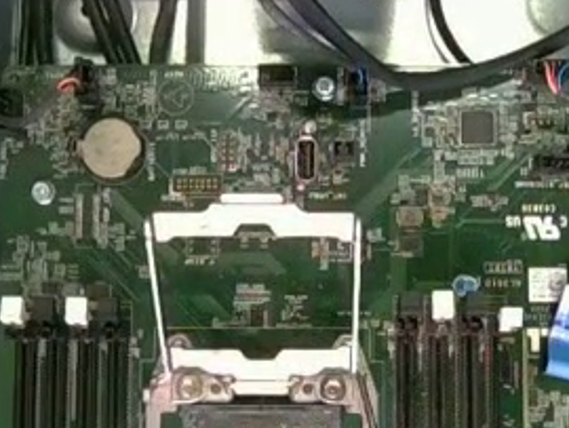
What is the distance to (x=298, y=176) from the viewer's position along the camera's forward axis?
27.6 centimetres

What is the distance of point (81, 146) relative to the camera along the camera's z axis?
11.09 inches

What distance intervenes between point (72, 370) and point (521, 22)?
0.642 ft

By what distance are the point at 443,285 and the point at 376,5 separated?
0.10 metres

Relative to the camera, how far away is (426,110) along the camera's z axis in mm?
284

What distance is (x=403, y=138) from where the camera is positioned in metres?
0.28

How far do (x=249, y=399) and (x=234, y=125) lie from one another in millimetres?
91

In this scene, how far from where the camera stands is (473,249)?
0.907ft

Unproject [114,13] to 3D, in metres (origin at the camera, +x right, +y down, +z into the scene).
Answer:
(-0.060, -0.071, 0.303)

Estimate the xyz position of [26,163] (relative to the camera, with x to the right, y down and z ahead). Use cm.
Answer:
(-8.7, -1.7, 28.5)

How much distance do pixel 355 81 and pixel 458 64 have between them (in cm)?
4.1

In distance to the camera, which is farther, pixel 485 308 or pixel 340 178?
pixel 340 178

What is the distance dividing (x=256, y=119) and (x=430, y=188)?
2.49 inches

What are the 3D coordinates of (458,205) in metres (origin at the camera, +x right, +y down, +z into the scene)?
(0.058, -0.003, 0.279)

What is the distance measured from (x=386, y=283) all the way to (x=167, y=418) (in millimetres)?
84

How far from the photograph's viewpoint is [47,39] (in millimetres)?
305

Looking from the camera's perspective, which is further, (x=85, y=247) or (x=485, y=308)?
(x=85, y=247)

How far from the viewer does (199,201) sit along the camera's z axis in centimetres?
28.2

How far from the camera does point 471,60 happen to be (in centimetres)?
28.9

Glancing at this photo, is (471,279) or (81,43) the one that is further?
(81,43)

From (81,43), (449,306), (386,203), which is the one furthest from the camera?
(81,43)

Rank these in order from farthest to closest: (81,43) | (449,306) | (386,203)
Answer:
(81,43)
(386,203)
(449,306)

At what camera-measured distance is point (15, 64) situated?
0.30m
